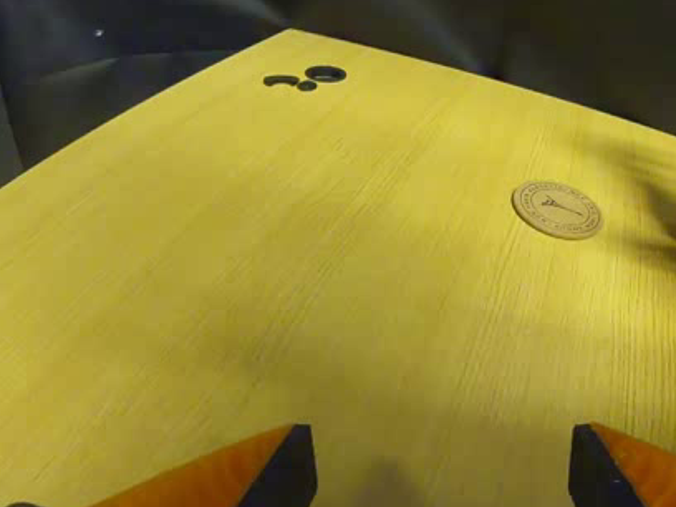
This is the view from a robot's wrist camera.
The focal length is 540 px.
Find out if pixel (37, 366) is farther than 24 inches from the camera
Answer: No
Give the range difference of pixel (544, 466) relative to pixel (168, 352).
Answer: Approximately -1.9 inches.
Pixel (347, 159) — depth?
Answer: I'd estimate 19.7 inches.
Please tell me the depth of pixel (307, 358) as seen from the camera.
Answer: Around 12.8 inches.
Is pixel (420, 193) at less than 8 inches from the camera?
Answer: No
